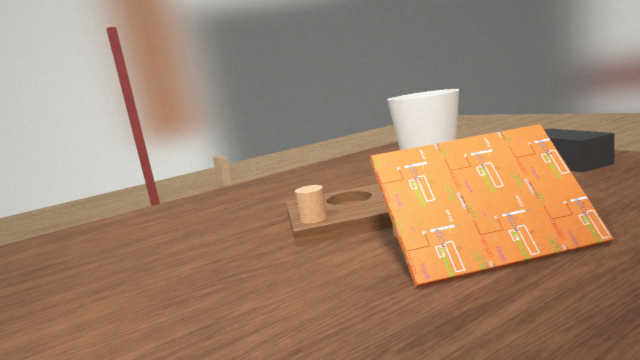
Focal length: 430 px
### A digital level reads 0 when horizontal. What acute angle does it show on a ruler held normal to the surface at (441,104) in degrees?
7 deg

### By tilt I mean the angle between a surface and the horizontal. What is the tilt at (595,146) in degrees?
90 deg

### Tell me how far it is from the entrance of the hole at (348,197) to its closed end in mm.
11 mm

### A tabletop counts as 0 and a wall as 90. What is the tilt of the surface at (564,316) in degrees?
0 deg

